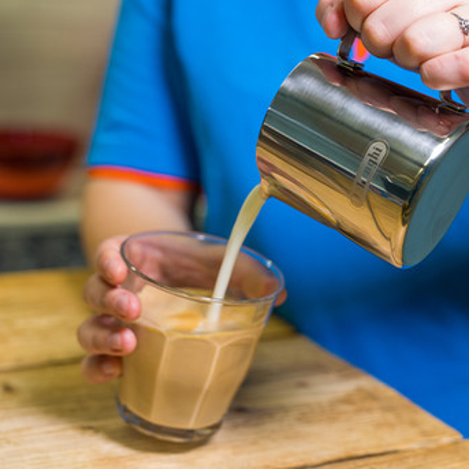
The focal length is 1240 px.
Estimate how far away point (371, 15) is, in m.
0.534
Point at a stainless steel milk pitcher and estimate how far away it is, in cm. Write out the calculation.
Pixel: (368, 156)
Opposite edges: (272, 104), (461, 203)
Apparent span = sqrt((461 - 272)^2 + (203 - 104)^2) = 213 px
Real span: about 9.4 cm
Depth = focal length * real span / apparent span = 1240 * 9.4 / 213 = 54.7 cm
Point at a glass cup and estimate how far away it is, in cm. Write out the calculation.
Pixel: (190, 331)
Opposite edges: (171, 440), (209, 235)
Apparent span = sqrt((209 - 171)^2 + (440 - 235)^2) = 208 px
Real span: about 10.0 cm
Depth = focal length * real span / apparent span = 1240 * 10.0 / 208 = 59.6 cm
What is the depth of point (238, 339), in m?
0.588
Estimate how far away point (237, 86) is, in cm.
75.7
